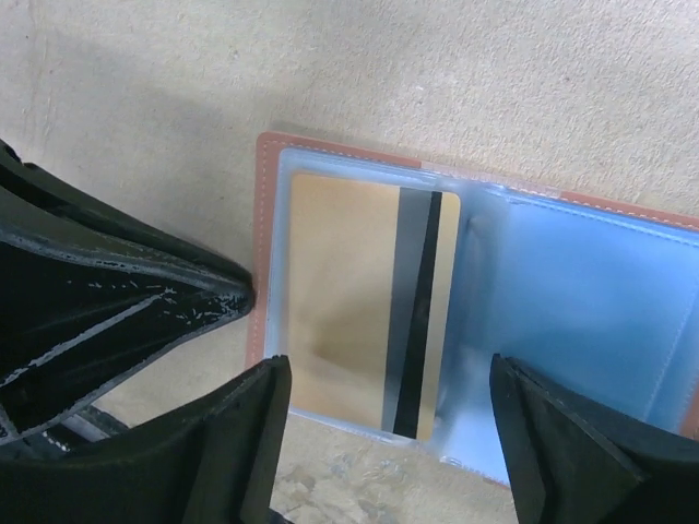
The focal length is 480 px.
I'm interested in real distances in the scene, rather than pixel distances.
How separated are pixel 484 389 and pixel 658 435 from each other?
0.261 feet

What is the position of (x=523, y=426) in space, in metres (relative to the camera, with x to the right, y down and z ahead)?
(0.044, 0.041, 0.114)

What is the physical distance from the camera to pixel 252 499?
0.11 meters

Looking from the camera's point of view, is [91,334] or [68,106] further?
[68,106]

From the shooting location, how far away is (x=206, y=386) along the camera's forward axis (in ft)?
0.71

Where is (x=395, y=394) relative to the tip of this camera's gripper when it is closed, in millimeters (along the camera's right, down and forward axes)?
(3, 17, 13)

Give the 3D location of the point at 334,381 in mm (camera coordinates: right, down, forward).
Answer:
(-5, 42, 169)

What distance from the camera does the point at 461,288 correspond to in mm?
150

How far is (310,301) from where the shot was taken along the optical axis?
0.543ft

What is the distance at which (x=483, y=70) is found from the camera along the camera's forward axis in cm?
13.7

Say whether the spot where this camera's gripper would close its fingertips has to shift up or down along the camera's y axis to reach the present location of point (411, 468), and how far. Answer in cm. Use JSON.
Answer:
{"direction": "down", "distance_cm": 5.2}

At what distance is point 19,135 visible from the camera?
0.23 metres

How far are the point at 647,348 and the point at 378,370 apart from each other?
84 mm

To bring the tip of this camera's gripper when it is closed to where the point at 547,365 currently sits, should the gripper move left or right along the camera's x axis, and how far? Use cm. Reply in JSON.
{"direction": "right", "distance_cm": 4.9}

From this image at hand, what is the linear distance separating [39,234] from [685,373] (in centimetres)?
17.7

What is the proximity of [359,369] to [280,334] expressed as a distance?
0.112 ft

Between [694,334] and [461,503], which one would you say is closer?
[694,334]

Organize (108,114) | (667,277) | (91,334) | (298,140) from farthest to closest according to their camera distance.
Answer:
1. (108,114)
2. (298,140)
3. (91,334)
4. (667,277)

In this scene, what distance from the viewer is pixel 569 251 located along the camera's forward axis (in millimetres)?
135

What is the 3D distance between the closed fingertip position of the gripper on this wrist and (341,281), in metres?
0.03

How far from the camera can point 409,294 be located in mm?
151

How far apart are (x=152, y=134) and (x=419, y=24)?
11.5 cm

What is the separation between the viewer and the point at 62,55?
207 mm

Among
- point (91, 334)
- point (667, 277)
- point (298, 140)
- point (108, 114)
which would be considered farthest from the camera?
point (108, 114)

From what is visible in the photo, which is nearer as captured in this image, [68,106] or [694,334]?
[694,334]

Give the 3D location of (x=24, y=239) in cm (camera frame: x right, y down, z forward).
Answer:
(-7.5, -0.5, 11.7)

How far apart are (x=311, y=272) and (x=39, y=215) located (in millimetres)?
76
